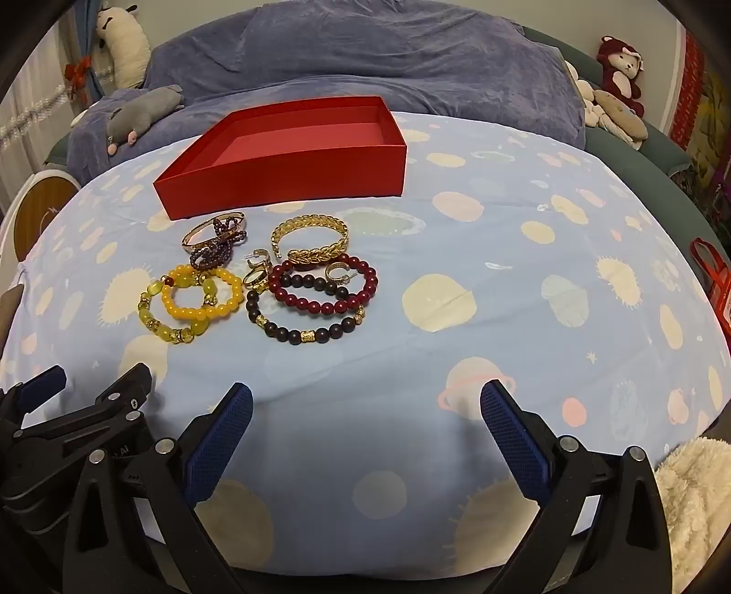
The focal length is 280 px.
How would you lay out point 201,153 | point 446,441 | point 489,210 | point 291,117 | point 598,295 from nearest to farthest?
point 446,441 → point 598,295 → point 489,210 → point 201,153 → point 291,117

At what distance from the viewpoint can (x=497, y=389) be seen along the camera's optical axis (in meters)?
0.101

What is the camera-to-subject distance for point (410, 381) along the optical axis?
14.2 centimetres

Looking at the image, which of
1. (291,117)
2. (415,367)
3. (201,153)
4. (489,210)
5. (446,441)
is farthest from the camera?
(291,117)

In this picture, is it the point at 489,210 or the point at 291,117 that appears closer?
the point at 489,210

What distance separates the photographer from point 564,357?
0.146 m

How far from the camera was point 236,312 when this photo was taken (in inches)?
6.66

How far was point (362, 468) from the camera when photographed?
0.381 feet

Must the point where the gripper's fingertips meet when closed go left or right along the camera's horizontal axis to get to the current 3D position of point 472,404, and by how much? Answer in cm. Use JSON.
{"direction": "right", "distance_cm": 5.3}

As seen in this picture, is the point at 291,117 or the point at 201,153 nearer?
the point at 201,153

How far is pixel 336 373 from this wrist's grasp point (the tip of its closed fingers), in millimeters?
23

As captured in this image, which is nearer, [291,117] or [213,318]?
[213,318]

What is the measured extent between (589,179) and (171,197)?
1.884ft

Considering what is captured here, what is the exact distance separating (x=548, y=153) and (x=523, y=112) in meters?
0.650

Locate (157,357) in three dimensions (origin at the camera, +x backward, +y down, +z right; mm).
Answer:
(-147, 32, -138)

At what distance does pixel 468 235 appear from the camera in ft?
0.698

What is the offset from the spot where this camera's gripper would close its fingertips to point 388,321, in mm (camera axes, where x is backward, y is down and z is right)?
(-35, -29, 11)

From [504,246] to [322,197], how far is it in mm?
162

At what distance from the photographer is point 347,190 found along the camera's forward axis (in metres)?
0.235

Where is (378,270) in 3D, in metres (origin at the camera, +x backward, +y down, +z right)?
(-0.189, -0.025, 0.007)

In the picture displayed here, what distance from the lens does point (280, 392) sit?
0.138 meters

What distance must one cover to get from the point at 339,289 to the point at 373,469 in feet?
0.347

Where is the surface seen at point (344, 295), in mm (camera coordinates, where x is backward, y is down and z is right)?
(-173, -7, -14)

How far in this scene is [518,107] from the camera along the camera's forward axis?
2.451 feet

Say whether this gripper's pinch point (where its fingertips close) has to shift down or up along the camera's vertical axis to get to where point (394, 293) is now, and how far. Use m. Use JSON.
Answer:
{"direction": "up", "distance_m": 0.046}

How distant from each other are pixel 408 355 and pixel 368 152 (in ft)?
0.531

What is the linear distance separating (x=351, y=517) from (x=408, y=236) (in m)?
0.188
